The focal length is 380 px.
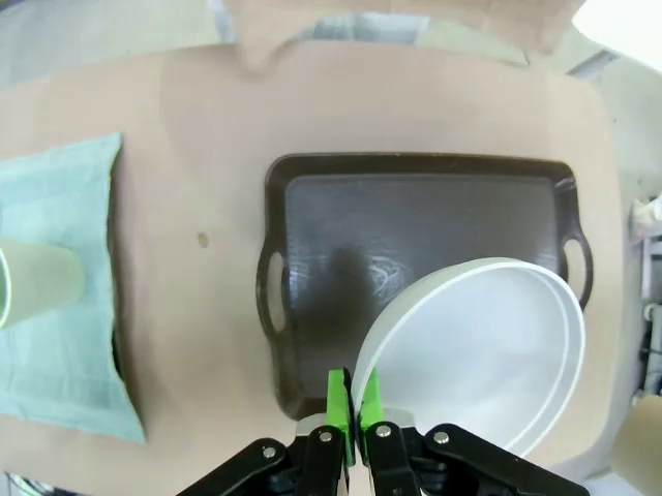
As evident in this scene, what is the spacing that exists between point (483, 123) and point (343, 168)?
0.656 ft

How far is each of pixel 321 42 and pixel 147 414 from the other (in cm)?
49.1

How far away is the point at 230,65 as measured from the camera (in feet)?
1.267

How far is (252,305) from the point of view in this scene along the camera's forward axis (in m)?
0.402

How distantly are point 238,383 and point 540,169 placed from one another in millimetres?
446

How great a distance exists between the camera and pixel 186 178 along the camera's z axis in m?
0.381

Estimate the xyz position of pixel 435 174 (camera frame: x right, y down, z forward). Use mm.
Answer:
(124, -92, 402)

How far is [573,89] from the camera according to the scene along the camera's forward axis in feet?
1.477

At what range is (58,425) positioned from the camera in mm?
347

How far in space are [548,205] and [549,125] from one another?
0.129m

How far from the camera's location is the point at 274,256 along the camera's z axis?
15.48 inches

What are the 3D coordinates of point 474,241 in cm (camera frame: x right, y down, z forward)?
(16.9, -1.7, 40.3)

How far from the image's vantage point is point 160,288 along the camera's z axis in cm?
37.9

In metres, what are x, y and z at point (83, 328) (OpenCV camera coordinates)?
(-0.259, 0.077, 0.339)

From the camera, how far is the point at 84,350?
33.7 cm

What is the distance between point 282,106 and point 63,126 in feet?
0.862

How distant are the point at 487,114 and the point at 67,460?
707 millimetres

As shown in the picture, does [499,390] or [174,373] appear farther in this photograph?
[174,373]

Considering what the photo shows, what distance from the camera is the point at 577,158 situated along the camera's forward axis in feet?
1.473

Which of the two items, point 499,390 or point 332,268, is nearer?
point 499,390
